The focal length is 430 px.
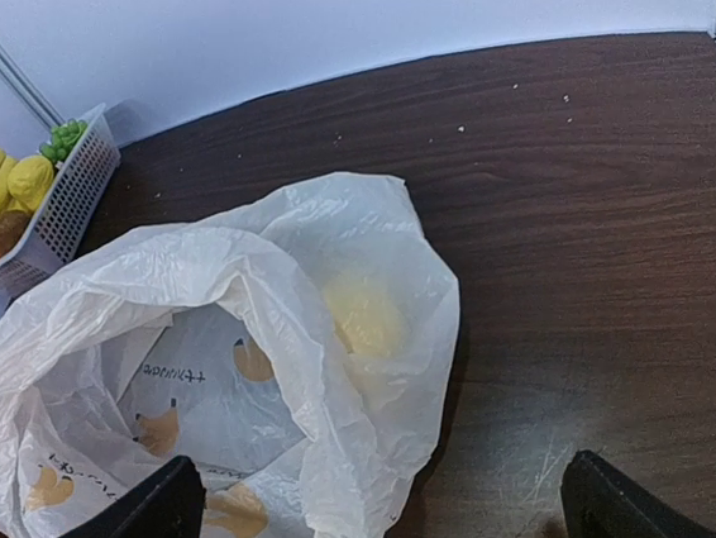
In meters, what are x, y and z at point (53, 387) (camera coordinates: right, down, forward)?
(-0.249, 0.098, 0.282)

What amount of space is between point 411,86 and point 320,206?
10.06 inches

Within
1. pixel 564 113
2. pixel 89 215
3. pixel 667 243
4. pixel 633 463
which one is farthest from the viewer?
pixel 89 215

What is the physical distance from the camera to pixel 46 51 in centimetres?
58.5

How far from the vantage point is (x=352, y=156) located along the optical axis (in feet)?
1.408

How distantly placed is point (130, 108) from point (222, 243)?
2.176ft

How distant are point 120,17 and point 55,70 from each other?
23.0cm

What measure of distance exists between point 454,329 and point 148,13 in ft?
2.062

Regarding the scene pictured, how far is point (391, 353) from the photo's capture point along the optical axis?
0.233 m

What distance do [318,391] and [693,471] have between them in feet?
0.702

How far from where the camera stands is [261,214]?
0.987 ft

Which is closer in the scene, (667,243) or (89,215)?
(667,243)

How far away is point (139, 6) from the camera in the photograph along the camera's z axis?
51.0 centimetres

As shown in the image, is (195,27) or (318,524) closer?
(318,524)

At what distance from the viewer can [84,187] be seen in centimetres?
57.5

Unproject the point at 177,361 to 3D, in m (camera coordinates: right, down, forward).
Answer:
(-0.164, 0.084, 0.362)

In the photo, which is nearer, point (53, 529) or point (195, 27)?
point (53, 529)

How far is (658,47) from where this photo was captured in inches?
14.16

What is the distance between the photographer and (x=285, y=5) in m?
0.495

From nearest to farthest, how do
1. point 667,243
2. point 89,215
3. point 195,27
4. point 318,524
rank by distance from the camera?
point 318,524
point 667,243
point 195,27
point 89,215

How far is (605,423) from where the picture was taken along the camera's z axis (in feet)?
0.690

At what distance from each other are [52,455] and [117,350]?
0.610 ft

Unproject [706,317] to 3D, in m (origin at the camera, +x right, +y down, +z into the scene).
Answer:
(0.224, 0.033, 0.212)
